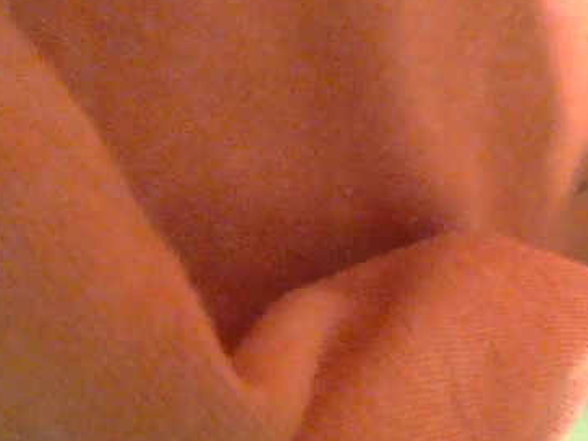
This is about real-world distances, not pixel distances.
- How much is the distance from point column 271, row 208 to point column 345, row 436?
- approximately 35 millimetres
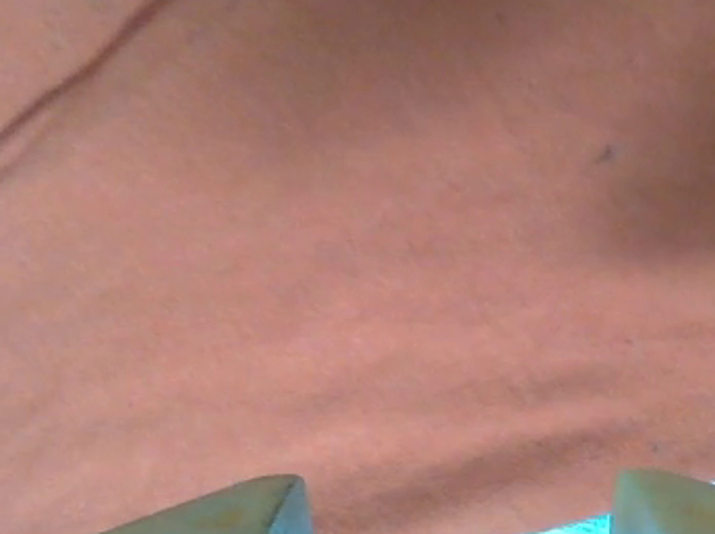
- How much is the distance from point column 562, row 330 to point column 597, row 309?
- approximately 7 millimetres
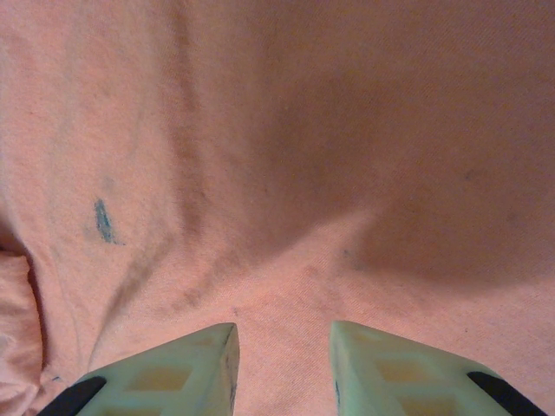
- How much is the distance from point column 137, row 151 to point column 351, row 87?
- approximately 82 millimetres
